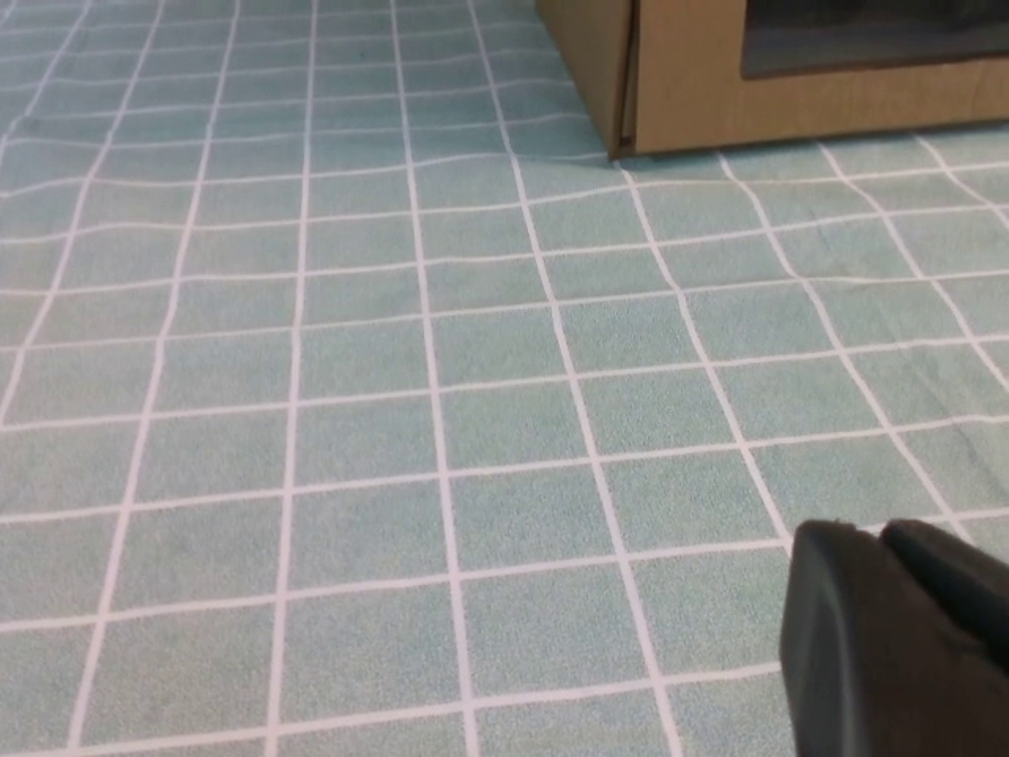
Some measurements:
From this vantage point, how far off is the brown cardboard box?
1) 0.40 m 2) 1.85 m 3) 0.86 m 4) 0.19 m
1) 0.40 m
